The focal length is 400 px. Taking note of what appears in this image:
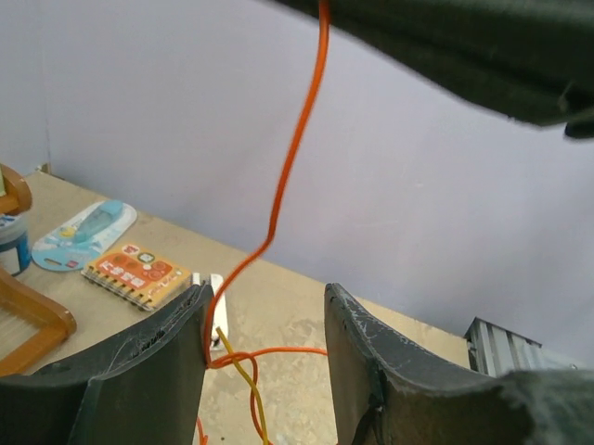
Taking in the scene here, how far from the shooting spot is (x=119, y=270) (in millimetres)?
482

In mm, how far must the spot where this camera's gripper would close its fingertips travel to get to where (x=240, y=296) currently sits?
383

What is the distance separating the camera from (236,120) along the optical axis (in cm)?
55.0

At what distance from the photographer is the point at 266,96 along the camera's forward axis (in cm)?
52.3

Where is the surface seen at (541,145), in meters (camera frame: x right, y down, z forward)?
(0.285, -0.090, 0.469)

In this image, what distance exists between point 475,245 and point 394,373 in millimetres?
532

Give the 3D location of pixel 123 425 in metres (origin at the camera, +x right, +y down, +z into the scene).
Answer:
(-0.029, 0.034, 0.065)

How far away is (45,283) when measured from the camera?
0.451m

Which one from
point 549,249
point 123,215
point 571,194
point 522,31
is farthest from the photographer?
point 123,215

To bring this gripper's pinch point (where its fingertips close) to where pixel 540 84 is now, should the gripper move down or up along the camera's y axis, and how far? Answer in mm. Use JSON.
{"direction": "up", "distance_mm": 53}

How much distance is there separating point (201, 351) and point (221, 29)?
47.5 centimetres

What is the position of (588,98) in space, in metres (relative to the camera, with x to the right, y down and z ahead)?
(0.057, -0.024, 0.079)

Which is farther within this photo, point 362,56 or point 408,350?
point 362,56

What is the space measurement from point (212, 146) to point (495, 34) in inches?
21.18

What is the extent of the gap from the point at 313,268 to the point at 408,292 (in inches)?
5.91

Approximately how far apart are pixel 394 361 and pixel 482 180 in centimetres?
48.5

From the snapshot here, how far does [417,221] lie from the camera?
0.555m

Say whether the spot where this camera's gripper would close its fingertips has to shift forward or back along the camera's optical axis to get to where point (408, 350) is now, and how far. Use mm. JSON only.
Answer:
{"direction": "back", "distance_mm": 63}

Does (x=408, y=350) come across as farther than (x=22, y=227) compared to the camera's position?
No

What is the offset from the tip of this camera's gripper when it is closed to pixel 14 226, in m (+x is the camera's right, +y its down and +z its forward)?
(-0.295, -0.022, 0.273)

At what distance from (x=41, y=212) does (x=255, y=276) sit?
314 mm

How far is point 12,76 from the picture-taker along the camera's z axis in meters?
0.539

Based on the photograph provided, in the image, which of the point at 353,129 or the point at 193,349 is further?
the point at 353,129

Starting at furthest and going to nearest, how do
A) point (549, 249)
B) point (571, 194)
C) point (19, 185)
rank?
point (549, 249), point (571, 194), point (19, 185)

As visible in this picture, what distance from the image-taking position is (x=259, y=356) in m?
0.440

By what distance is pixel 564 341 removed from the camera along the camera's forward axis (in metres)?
0.578

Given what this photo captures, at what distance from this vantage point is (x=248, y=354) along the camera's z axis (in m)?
0.427
